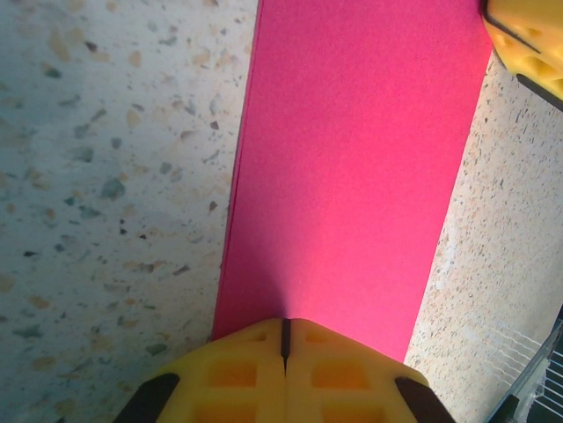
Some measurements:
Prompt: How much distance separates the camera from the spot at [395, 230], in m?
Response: 0.116 meters

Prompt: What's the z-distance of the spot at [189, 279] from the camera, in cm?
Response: 7.0 centimeters

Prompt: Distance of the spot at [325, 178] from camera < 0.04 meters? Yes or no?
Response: no

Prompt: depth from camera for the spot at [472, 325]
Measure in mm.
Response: 219 millimeters

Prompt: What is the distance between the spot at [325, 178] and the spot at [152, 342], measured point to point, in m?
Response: 0.054 meters

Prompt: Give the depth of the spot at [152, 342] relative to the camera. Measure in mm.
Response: 69 millimeters

